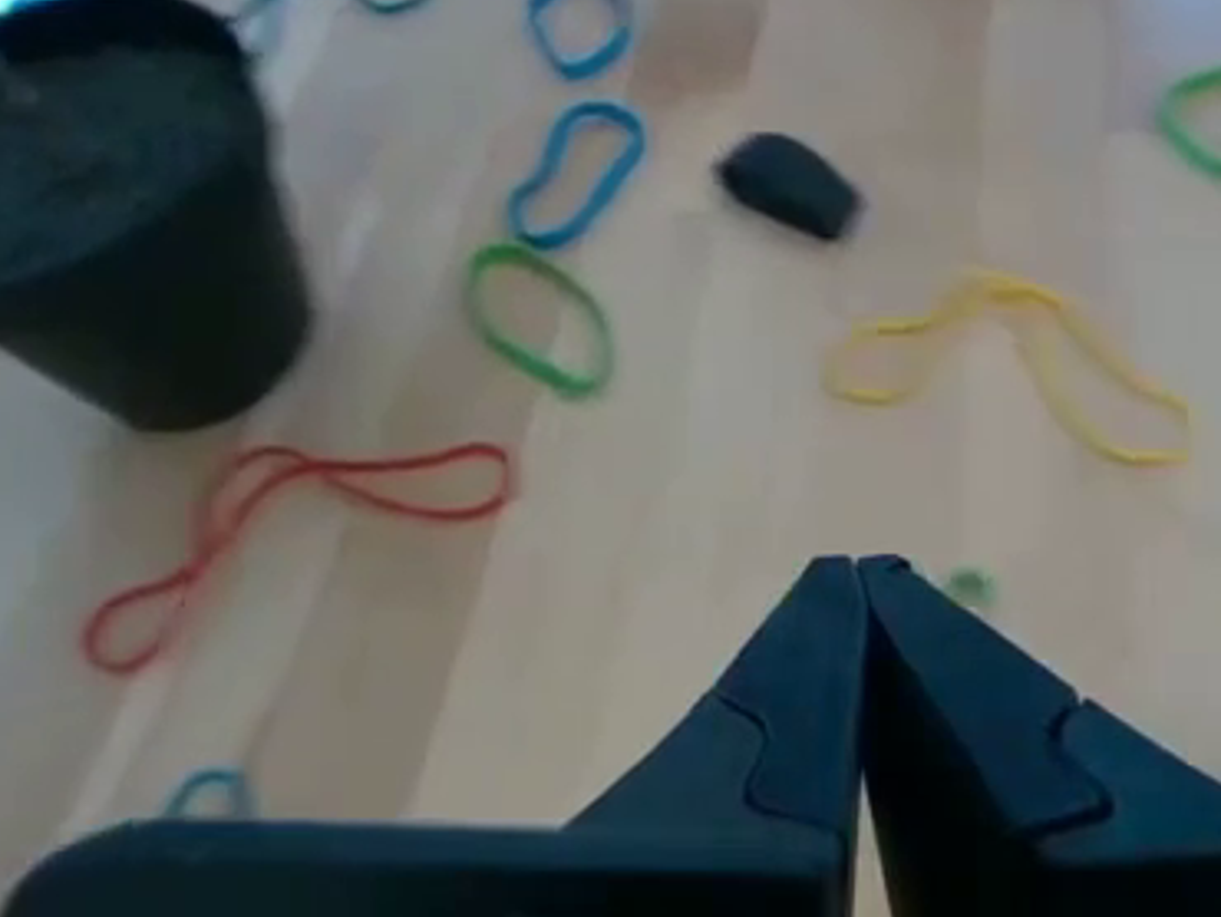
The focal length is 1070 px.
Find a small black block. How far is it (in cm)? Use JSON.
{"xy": [783, 179], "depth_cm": 37.7}
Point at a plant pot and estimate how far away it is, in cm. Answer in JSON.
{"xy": [64, 222], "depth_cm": 29.7}
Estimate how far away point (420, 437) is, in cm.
34.8
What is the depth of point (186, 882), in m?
0.035
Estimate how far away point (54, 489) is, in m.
0.346
